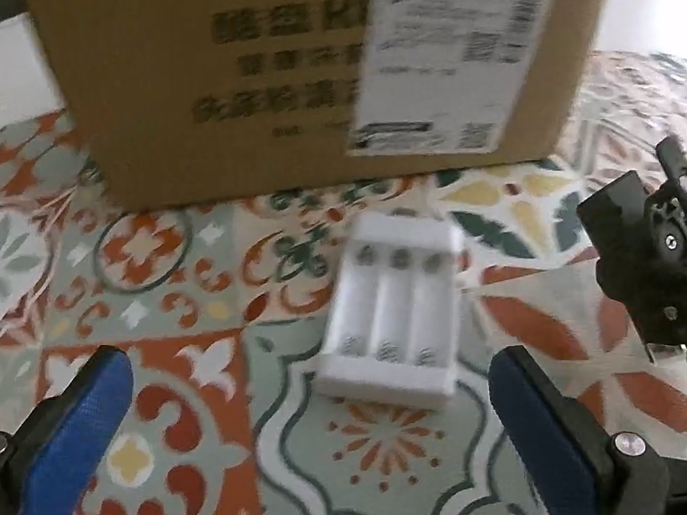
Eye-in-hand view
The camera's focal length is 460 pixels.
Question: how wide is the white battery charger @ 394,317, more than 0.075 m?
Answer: No.

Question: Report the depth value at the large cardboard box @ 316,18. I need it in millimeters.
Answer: Approx. 150 mm.

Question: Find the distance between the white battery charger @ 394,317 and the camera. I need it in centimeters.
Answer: Approx. 16.6 cm.

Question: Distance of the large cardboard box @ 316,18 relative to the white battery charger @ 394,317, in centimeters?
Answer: Approx. 11.3 cm.

